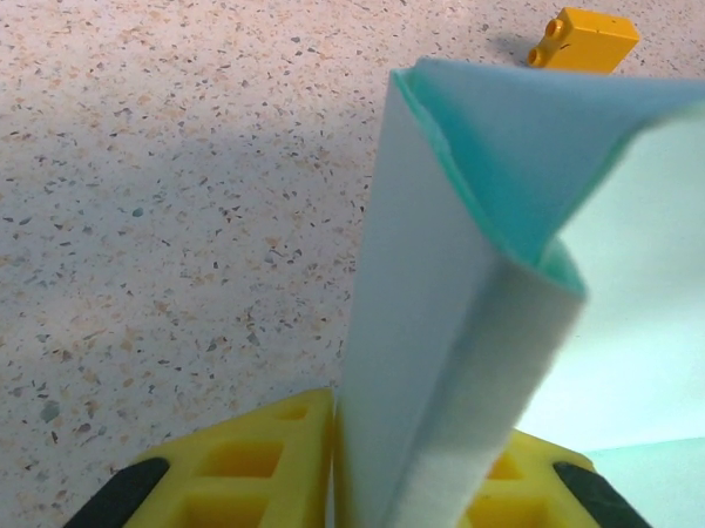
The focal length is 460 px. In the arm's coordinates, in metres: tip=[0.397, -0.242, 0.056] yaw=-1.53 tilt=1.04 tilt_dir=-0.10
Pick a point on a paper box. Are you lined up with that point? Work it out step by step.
Paper box: pixel (447, 318)
Going straight down, the gripper lands at: (359, 413)
Error right in the picture ≈ -0.004 m
Error up in the picture ≈ -0.001 m
Picture right, in the arm's axes = (cos(yaw), sin(yaw)) = (cos(-1.53), sin(-1.53)) = (0.041, -0.999)
Picture up, in the arm's axes = (-sin(yaw), cos(yaw)) = (0.999, 0.041)
Move = error right × picture right + error up × picture up = -0.004 × (0.041, -0.999) + (-0.001) × (0.999, 0.041) = (-0.001, 0.004) m
Goal = tip + move = (0.397, -0.242) + (-0.001, 0.004) = (0.396, -0.238) m
Length of the move = √((-0.001)² + 0.004²) = 0.004 m
Lined up (within 0.02 m)? 0.004 < 0.02, so yes
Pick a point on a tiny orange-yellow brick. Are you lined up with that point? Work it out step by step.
Tiny orange-yellow brick: pixel (584, 38)
Going straight down, the gripper lands at: (359, 413)
Error right in the picture ≈ 0.110 m
Error up in the picture ≈ 0.179 m
Picture right, in the arm's axes = (cos(yaw), sin(yaw)) = (cos(-1.53), sin(-1.53)) = (0.041, -0.999)
Picture up, in the arm's axes = (-sin(yaw), cos(yaw)) = (0.999, 0.041)
Move = error right × picture right + error up × picture up = 0.110 × (0.041, -0.999) + 0.179 × (0.999, 0.041) = (0.183, -0.103) m
Goal = tip + move = (0.397, -0.242) + (0.183, -0.103) = (0.580, -0.345) m
Length of the move = √(0.183² + (-0.103)²) = 0.210 m
Lined up (within 0.02 m)? 0.210 ≥ 0.02, so no
